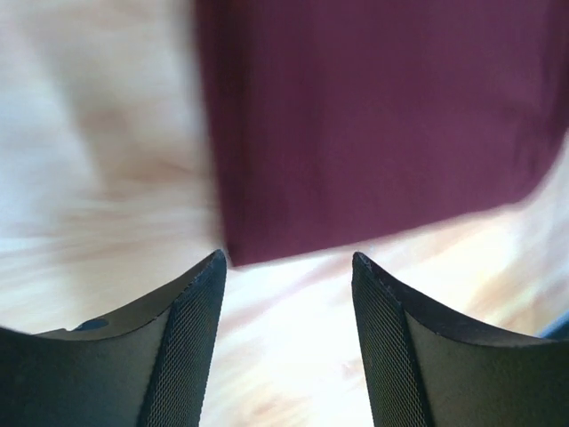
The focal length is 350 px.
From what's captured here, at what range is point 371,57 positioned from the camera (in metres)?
0.193

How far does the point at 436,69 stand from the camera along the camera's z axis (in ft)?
0.718

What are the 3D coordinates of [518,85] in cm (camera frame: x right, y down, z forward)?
(17.0, -9.7, 25.5)

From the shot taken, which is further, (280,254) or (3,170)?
(280,254)

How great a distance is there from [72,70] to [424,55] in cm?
19.0

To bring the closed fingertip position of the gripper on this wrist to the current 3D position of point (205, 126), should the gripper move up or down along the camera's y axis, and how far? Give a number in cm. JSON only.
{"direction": "up", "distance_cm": 6.5}

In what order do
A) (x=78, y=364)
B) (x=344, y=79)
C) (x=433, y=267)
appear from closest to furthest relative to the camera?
(x=78, y=364), (x=344, y=79), (x=433, y=267)

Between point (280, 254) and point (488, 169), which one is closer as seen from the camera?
point (280, 254)

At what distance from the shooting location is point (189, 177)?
179 mm

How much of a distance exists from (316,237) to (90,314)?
0.133 metres

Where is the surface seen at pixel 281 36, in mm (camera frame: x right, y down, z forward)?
(-4, -86, 166)

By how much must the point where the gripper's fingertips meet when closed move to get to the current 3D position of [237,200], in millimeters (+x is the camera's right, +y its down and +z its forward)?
(-28, -29, 43)

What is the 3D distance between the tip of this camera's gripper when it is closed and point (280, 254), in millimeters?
64

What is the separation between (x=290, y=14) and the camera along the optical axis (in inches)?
6.40

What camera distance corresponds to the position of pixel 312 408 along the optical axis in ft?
0.960

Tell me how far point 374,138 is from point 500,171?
0.435 feet

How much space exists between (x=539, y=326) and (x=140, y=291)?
19.24 inches

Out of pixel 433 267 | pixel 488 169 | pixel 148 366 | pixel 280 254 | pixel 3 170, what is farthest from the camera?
pixel 433 267

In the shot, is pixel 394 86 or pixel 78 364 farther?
pixel 394 86

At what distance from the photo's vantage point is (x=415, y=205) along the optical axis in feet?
0.820

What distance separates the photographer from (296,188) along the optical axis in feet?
0.660

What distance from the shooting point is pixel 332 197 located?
0.214 m

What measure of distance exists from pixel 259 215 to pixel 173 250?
5.0 centimetres

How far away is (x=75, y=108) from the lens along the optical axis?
5.77 inches

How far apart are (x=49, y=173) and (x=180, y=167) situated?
0.056m

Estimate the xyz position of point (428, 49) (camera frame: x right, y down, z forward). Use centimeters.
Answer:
(8.4, -10.2, 21.0)

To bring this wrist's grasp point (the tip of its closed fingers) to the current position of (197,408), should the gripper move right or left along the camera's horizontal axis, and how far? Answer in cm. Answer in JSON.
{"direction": "left", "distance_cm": 2.8}
